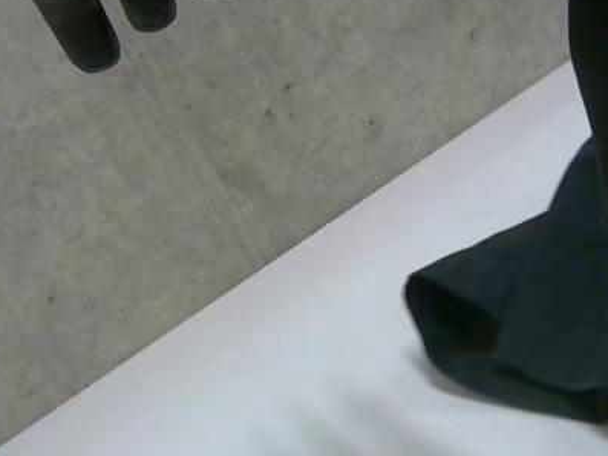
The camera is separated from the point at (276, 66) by 70.9 centimeters.
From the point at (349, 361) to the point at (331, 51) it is 45.9 centimeters.
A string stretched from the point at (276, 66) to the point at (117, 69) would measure 18.1 centimeters.
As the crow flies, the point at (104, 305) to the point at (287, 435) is 36.8 centimeters.
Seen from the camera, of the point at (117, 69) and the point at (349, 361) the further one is the point at (117, 69).
